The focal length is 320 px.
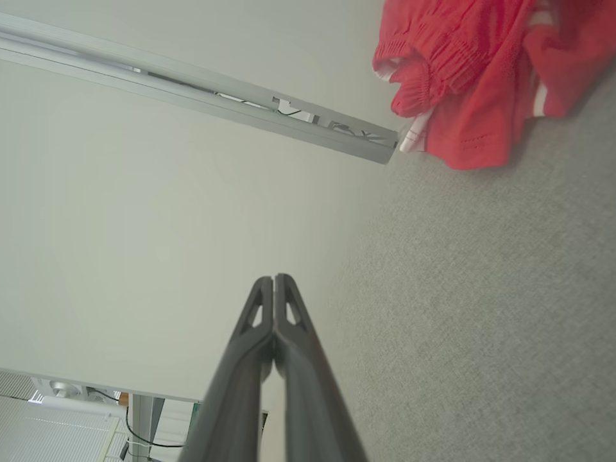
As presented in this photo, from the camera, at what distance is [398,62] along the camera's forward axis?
0.799 ft

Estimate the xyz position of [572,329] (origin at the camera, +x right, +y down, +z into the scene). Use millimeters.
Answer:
(109, 41, 140)

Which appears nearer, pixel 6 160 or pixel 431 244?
pixel 431 244

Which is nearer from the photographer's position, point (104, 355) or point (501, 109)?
point (501, 109)

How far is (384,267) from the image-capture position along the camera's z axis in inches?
12.50

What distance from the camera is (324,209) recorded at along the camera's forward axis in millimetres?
715

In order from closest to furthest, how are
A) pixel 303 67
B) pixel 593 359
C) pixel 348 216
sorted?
pixel 593 359, pixel 303 67, pixel 348 216

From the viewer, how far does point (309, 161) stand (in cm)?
66.0

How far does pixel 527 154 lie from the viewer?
186 millimetres

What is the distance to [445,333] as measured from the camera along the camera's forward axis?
8.22 inches

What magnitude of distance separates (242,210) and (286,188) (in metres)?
0.11

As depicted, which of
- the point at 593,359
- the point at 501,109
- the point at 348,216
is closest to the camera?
the point at 593,359

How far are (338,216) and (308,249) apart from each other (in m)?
0.11

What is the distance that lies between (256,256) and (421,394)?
0.58 metres

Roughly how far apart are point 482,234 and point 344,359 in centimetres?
20.5

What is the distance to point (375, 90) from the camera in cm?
61.0

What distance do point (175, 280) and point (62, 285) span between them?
30.7 cm

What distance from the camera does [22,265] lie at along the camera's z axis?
2.353 ft

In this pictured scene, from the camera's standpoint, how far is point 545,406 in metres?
0.14

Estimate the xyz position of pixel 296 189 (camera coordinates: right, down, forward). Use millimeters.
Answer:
(-26, -89, 688)

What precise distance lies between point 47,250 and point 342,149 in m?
0.74

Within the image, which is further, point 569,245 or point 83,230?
point 83,230

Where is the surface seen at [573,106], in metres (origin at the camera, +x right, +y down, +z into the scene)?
(0.130, -0.062, 0.166)
